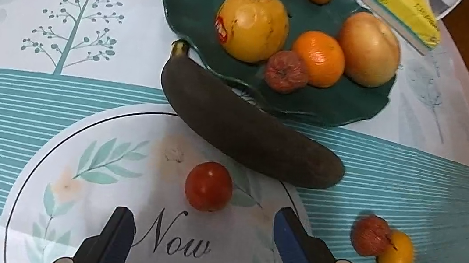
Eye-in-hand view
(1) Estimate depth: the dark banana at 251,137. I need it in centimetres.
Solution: 15.3
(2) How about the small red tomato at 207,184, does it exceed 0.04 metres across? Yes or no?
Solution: No.
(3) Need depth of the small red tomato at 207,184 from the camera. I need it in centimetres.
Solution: 14.4
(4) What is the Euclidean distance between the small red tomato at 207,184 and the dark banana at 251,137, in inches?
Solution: 1.5
